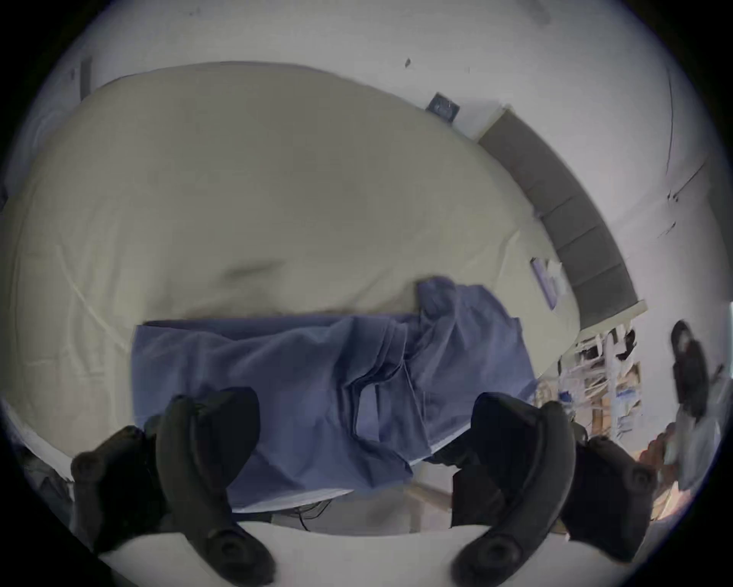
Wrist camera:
What distance is pixel (350, 256) from the camera at?
Answer:
22.2 centimetres
What distance is pixel (510, 274) from the camera at?
Answer:
42.7 centimetres
What distance is pixel (288, 119) from the camera at?
Answer:
26.4 centimetres
What distance is pixel (446, 244) from the camera at?
Answer:
32.5 centimetres
What distance is pixel (312, 108) from the camera at?
Answer:
31.3 centimetres
